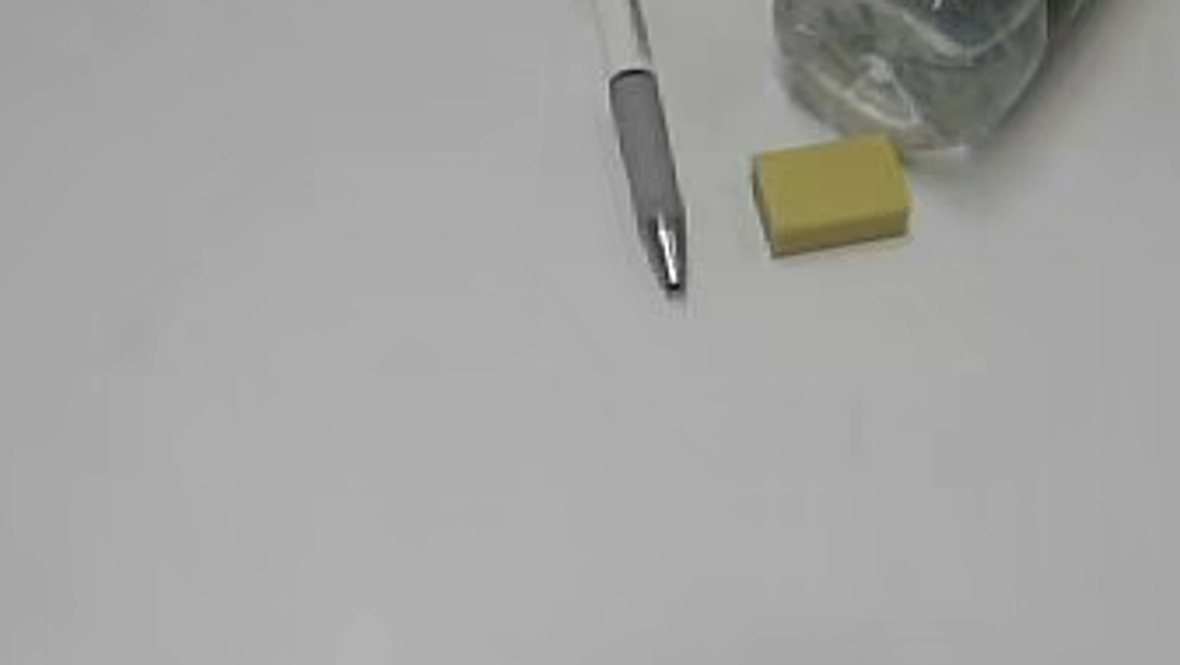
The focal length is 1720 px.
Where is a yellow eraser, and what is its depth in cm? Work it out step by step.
Location: (821, 194)
Edge pixels: (760, 206), (905, 181)
Size in the image = sqrt((905 - 760)^2 + (206 - 181)^2) = 147 px
True size ≈ 3.3 cm
Depth = focal length * true size / size in the image = 1720 * 3.3 / 147 = 38.6 cm
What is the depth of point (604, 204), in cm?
38.4
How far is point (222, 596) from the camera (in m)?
0.339
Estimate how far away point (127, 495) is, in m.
0.347
